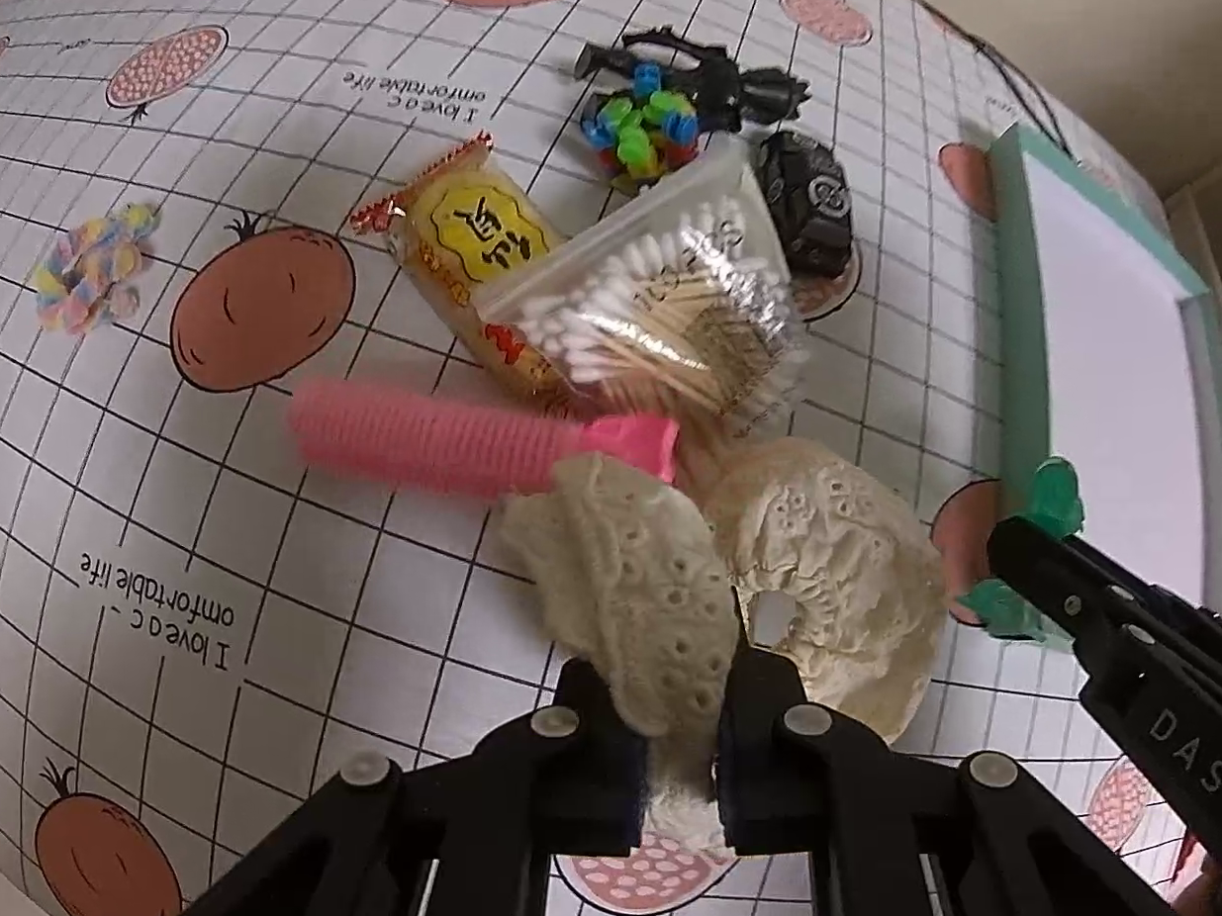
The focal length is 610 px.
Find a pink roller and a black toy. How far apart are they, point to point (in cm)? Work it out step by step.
Pink roller: pixel (400, 436), depth ≈ 14.3 cm
Black toy: pixel (800, 173), depth ≈ 21.3 cm
Gap across the image ≈ 15.7 cm
Depth gap = 21.3 − 14.3 = 7.0 cm
Straight-line distance = √(gap across the image² + depth gap²) = √(15.7² + 7.0²) = 17.2 cm
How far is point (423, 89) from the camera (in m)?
0.206
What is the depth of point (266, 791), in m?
0.129
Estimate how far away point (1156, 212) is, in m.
0.394
